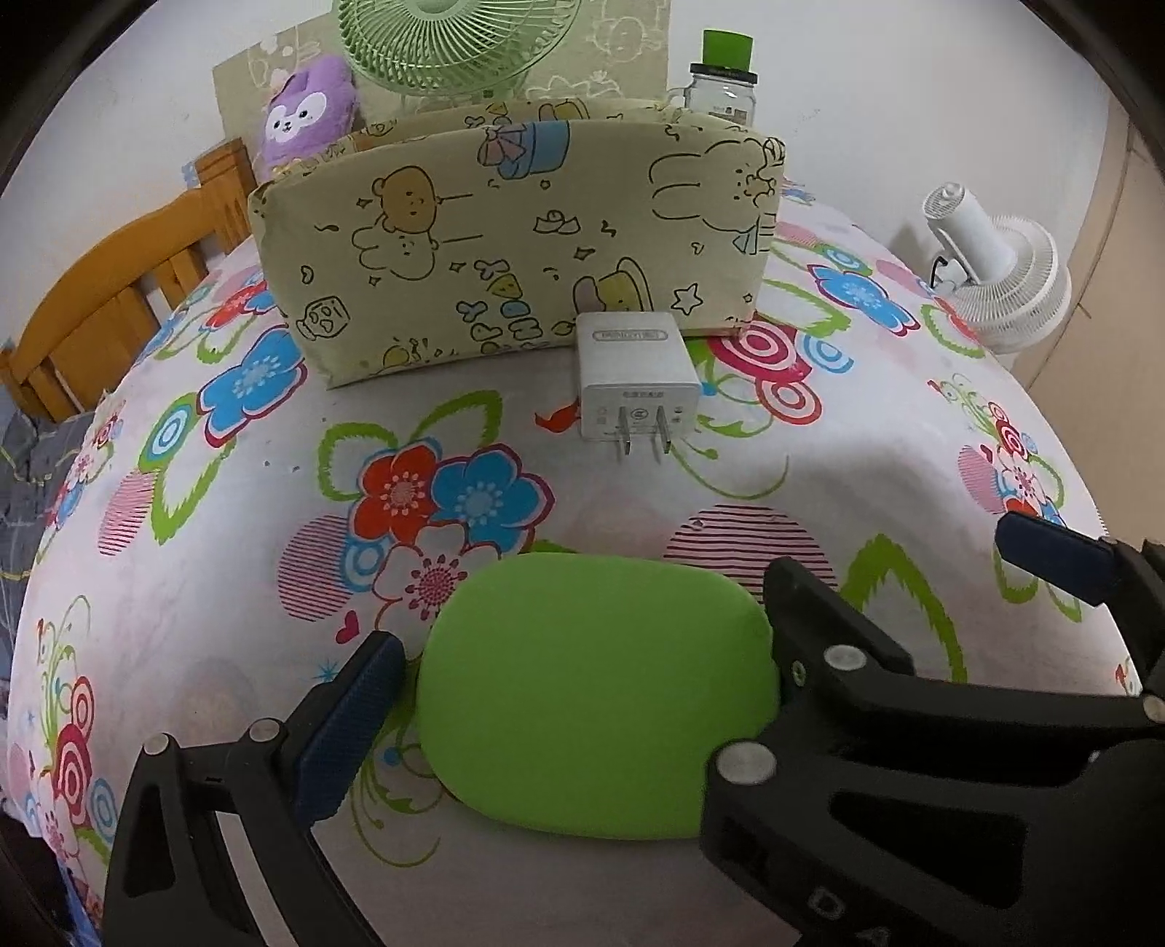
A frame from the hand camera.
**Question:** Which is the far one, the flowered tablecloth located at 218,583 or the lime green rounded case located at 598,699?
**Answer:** the flowered tablecloth

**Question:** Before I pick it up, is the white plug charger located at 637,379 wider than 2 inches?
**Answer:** no

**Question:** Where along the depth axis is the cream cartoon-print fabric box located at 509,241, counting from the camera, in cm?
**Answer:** about 13.0 centimetres

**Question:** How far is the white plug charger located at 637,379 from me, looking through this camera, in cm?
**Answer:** about 13.5 centimetres

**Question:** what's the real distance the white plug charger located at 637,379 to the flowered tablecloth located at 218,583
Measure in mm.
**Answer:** about 165 millimetres

